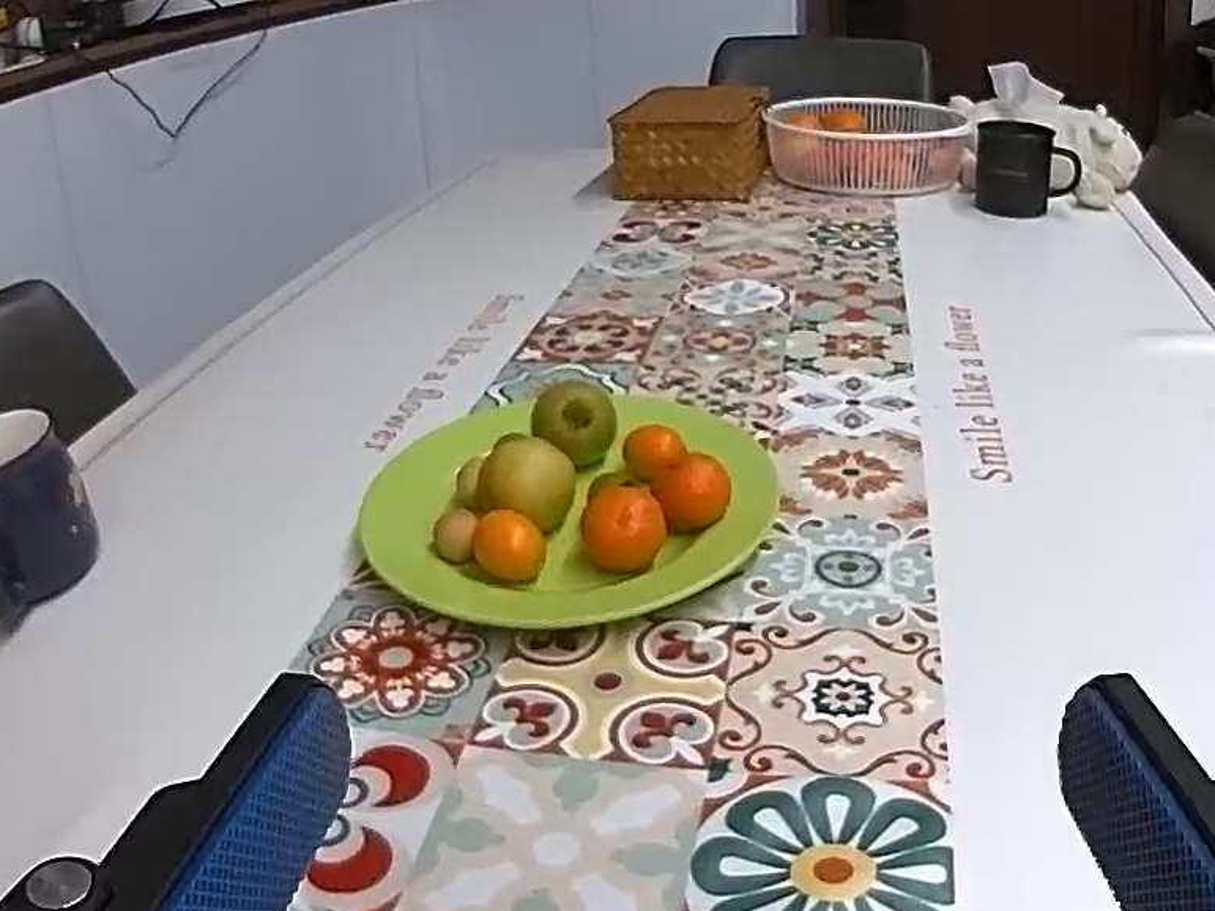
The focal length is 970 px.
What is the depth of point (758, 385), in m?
0.653
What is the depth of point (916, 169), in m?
1.086
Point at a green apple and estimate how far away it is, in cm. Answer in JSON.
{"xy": [572, 410], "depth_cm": 53.5}
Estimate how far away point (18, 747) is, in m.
0.344
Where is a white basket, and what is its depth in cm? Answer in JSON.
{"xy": [913, 147], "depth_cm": 106.8}
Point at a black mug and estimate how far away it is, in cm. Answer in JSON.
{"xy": [11, 489], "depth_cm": 41.2}
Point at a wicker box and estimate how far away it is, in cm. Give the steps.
Location: (676, 141)
Opposite edges: (613, 142), (763, 142)
Apparent size = 763 - 613 = 150 px
Physical size ≈ 17.0 cm
Distance = focal length * physical size / apparent size = 970 * 17.0 / 150 = 109.9 cm
